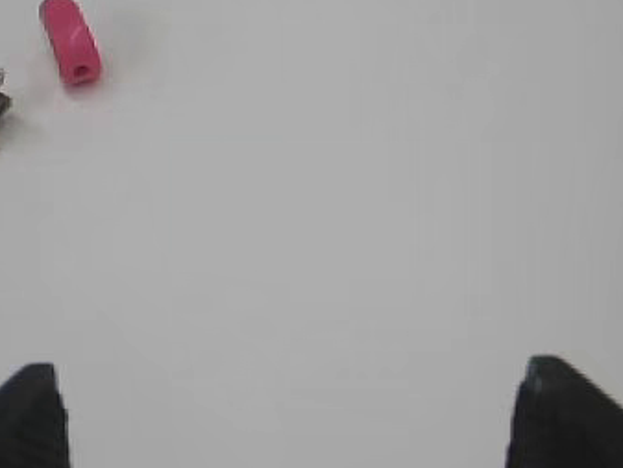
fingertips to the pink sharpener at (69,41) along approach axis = 319 millimeters
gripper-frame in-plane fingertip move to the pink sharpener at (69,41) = left by 95 millimeters / down by 37 millimeters
